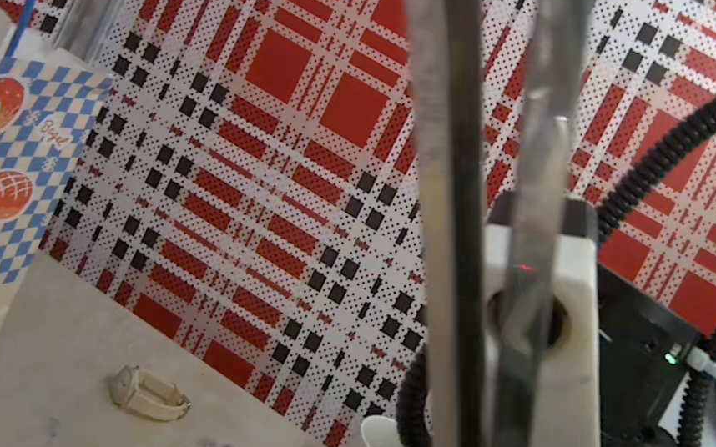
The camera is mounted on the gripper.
The estimated depth of the point at column 266, row 249 from the camera is 760 millimeters.
The estimated depth of the point at column 700, row 179 from the camera is 619 millimeters.
The estimated depth of the point at column 395, row 158 from the camera is 706 millimeters.
The estimated depth of the point at column 673, row 295 from the camera is 641 millimeters.
